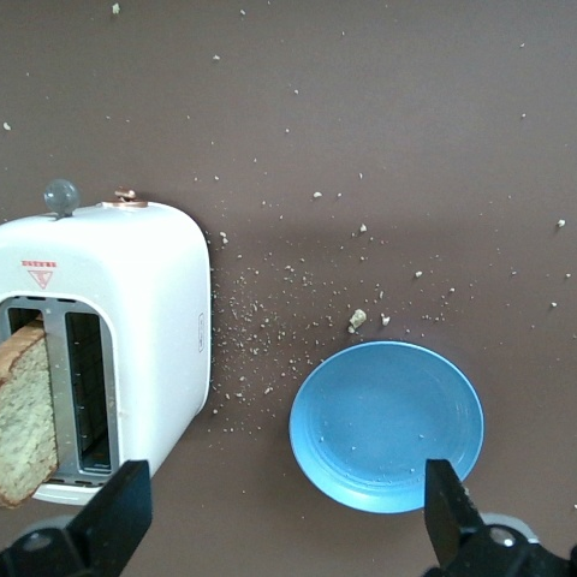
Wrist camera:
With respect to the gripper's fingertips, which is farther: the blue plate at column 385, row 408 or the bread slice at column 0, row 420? The blue plate
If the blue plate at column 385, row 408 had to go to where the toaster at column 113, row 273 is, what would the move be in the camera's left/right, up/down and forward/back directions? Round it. Left by 21 cm, then up by 13 cm, then back by 18 cm
